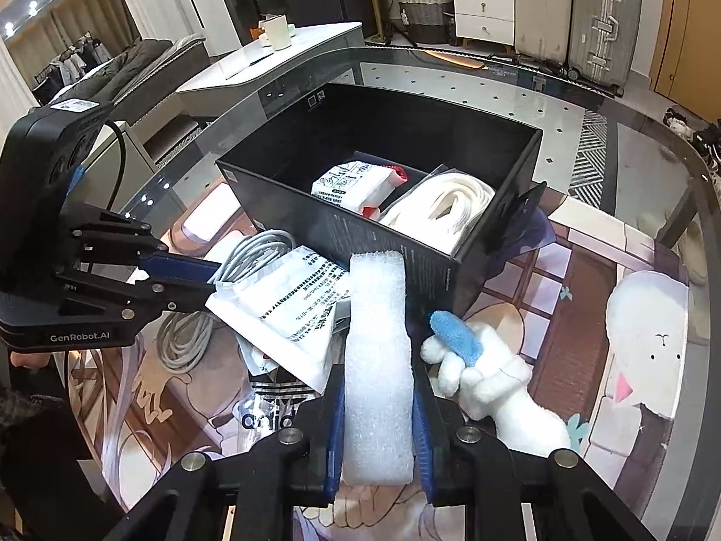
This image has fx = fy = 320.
Input: Imagine sliding the white plush toy at pixel (480, 369) to where the white foam block at pixel (377, 352) is: how far left/right, up/down and forward/back does it go, by the camera's axes?
1) left by 4.6 centimetres, then up by 1.3 centimetres, then back by 2.7 centimetres
2) right by 4.6 centimetres, then up by 1.3 centimetres, then back by 2.7 centimetres
Output: 1
Input: Tell me whether the white foam block at pixel (377, 352) has to head closer to the camera or farther from the camera to reach the black box at pixel (272, 168).
1) closer
2) farther
Output: 2
Input: To put the black box at pixel (272, 168) where the white plush toy is, should it go right or left in the photo?
1) left
2) right
Output: 2
Input: Is the white foam block at pixel (377, 352) more than 4 centimetres wide?
1) Yes
2) No
Output: 2
Input: In the frame, which way do you look from the white foam block at pixel (377, 352) to find the black box at pixel (272, 168): down or up?
1) down
2) up
Output: 2
